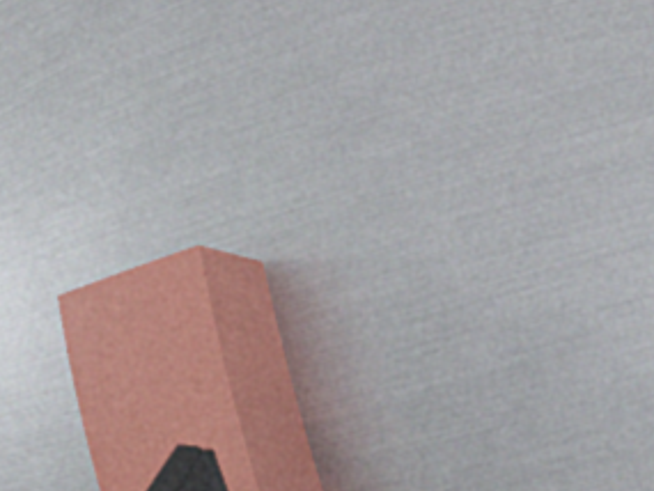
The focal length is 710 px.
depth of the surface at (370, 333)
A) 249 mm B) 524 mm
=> A
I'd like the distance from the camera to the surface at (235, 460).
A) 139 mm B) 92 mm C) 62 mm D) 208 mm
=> D
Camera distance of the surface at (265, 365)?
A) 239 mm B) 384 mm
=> A
